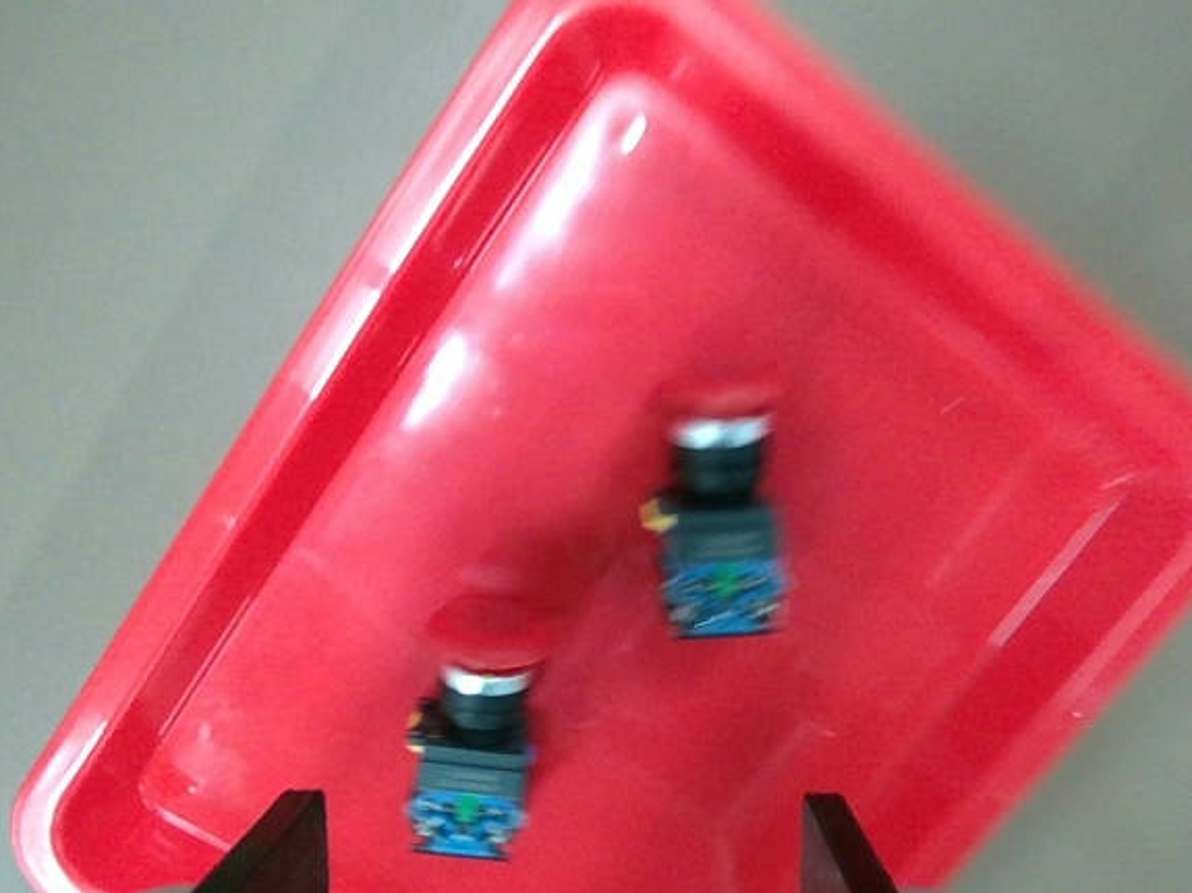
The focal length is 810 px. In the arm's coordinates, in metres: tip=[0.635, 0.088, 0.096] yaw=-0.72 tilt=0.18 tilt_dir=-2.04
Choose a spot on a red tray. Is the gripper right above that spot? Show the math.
Red tray: pixel (649, 197)
Where the gripper would land: (571, 613)
Error right in the picture ≈ 0.028 m
Error up in the picture ≈ 0.129 m
Picture right, in the arm's axes = (cos(yaw), sin(yaw)) = (cos(-0.72), sin(-0.72)) = (0.752, -0.659)
Picture up, in the arm's axes = (-sin(yaw), cos(yaw)) = (0.659, 0.752)
Move = error right * picture right + error up * picture up = 0.028 * (0.752, -0.659) + 0.129 * (0.659, 0.752) = (0.106, 0.079) m
Target = tip + move = (0.635, 0.088) + (0.106, 0.079) = (0.741, 0.167) m
Length of the move = sqrt(0.106^2 + 0.079^2) = 0.132 m
Lined up (within 0.02 m)? 0.132 >= 0.02, so no
